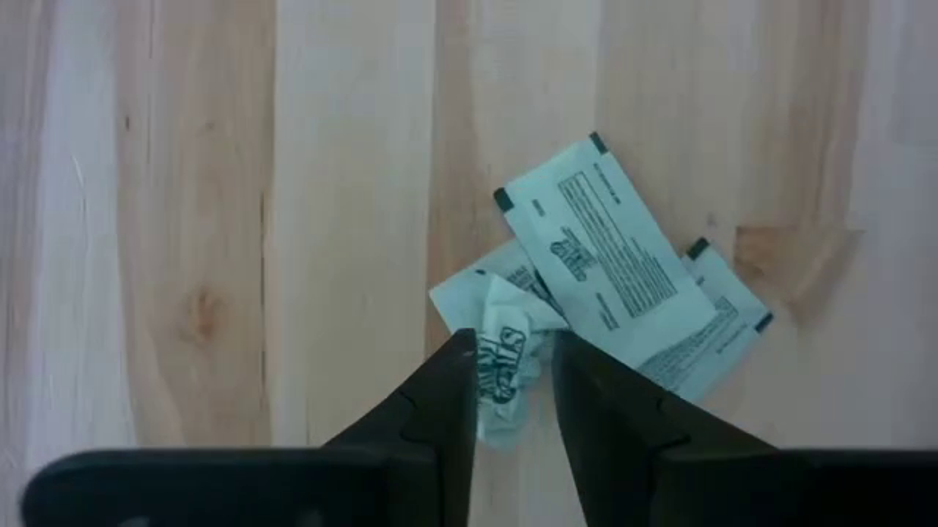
how far should the hand go to the side and up or down to be in front of the crumpled packet at (504, 352)
Measure in centimetres.
left 0.2, then down 0.8

Along the tool's pointing axis, how far past the tip is the crumpled packet at (504, 352)? Measure in centimetres. Leave out the unit.
1.3

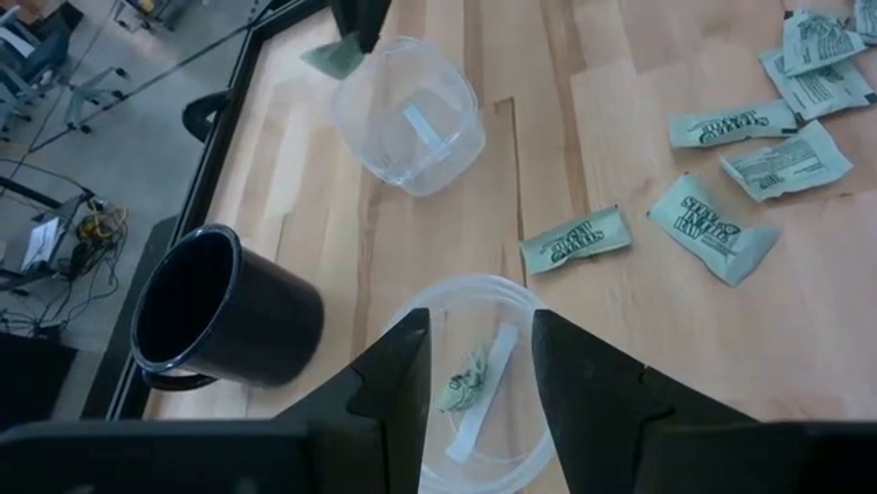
Along the tool's pointing axis, how far past the tip is the crumpled packet at (473, 378)? Measure in centimetres. Leave out the unit.
11.4

